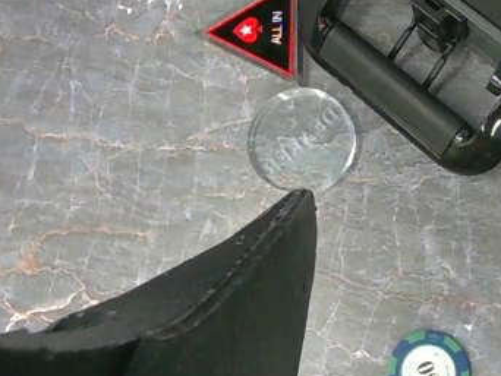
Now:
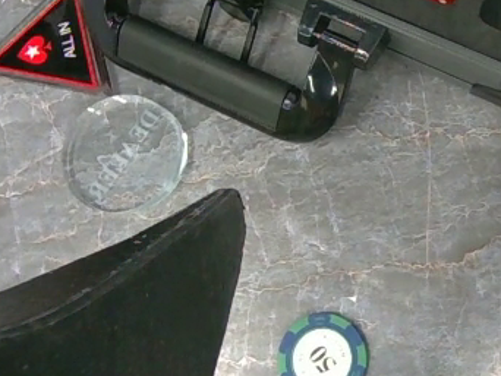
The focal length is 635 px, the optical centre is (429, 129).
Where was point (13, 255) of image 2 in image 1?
[188, 201]
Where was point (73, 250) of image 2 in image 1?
[237, 212]
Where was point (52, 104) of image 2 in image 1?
[249, 79]
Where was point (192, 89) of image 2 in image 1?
[373, 100]
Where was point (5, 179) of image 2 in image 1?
[196, 133]
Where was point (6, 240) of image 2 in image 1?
[185, 187]
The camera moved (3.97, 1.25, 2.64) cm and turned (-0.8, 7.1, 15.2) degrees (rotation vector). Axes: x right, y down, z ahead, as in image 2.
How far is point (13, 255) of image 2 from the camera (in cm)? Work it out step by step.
Match in image 1: (188, 201)
Lens distortion: small
Without the rotation = (188, 201) rotated by (0.8, -7.1, -15.2) degrees = (123, 270)
Disparity in x = 123 - 13 = 110 px
Pixels from centre = 123 - 429 = -306 px
Depth = (focal length * move right - pixels from centre * move ahead) / disparity = (635 * 3.97 - (-306) * 2.64) / 110 = (2520.95 - (-807.84)) / 110 = 3328.79 / 110 = 30.3 cm
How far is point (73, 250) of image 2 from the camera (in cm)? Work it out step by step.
Match in image 1: (237, 212)
Lens distortion: small
Without the rotation = (237, 212) rotated by (0.8, -7.1, -15.2) degrees = (178, 267)
Disparity in x = 178 - 73 = 105 px
Pixels from centre = 178 - 429 = -251 px
Depth = (focal length * move right - pixels from centre * move ahead) / disparity = (635 * 3.97 - (-251) * 2.64) / 105 = (2520.95 - (-662.64)) / 105 = 3183.59 / 105 = 30.3 cm
